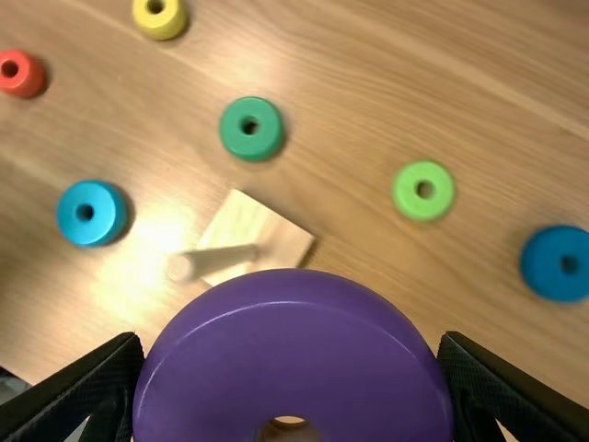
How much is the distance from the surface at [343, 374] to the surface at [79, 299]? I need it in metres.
around 0.339m
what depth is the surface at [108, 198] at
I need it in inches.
around 12.7in
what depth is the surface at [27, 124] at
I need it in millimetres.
around 349mm
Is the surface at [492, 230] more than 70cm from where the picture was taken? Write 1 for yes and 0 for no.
0
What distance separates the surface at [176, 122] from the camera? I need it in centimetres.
around 34.2cm
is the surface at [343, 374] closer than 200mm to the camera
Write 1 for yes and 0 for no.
1
